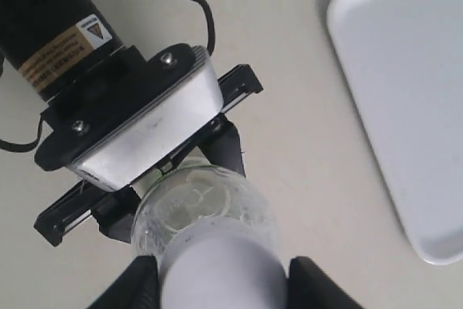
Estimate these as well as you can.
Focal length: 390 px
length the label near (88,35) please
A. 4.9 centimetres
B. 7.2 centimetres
A.
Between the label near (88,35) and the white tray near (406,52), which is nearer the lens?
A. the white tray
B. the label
B.
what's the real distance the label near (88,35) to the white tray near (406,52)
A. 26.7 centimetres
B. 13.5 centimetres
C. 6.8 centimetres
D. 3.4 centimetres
A.
